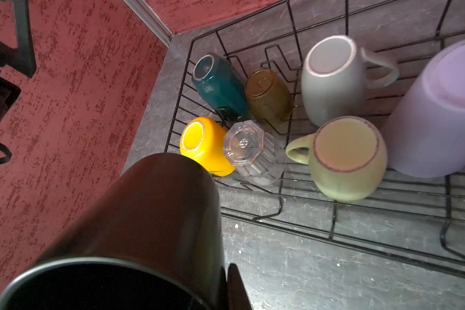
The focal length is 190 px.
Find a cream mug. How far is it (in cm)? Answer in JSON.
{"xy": [346, 156], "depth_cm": 19.1}
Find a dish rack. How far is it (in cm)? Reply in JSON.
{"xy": [439, 202], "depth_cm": 23.7}
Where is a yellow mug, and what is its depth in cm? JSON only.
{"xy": [201, 140], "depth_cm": 30.8}
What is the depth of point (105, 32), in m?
0.596
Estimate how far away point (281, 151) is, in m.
0.316
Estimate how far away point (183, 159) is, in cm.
12.7
